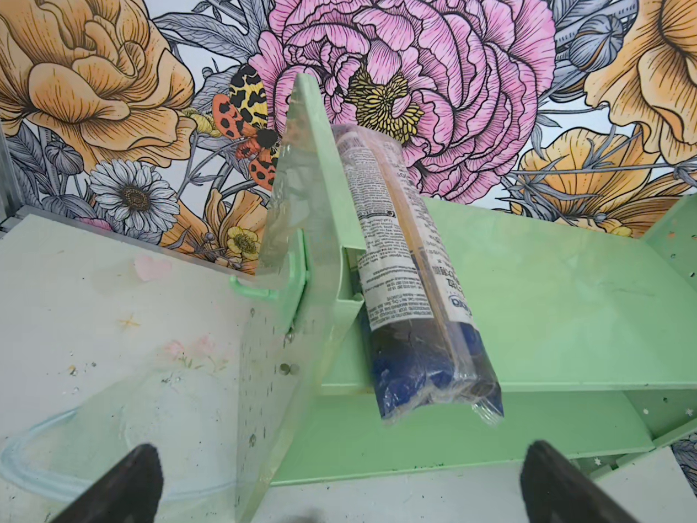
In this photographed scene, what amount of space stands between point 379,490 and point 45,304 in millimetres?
463

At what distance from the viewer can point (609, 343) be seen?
1.048 feet

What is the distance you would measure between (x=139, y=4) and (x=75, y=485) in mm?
463

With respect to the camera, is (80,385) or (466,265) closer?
(466,265)

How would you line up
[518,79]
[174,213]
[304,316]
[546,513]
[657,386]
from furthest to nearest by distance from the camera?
[174,213] → [518,79] → [657,386] → [304,316] → [546,513]

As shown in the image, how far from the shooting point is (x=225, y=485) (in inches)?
15.73

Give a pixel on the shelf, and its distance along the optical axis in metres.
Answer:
(573,308), 0.339 metres

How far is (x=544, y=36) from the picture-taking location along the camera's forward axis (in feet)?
1.266

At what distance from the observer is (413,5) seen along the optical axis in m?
0.376

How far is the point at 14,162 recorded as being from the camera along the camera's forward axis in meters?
0.527

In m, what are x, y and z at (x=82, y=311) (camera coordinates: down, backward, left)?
(0.059, -0.471, 0.339)

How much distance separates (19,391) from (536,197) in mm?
645

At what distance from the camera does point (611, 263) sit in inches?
16.77

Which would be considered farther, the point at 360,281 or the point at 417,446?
the point at 417,446

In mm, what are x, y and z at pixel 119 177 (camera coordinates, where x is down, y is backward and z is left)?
(-113, -530, 330)

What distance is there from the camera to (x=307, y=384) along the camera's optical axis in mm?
197

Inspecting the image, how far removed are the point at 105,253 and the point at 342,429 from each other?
42.6 cm

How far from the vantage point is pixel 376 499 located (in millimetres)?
443
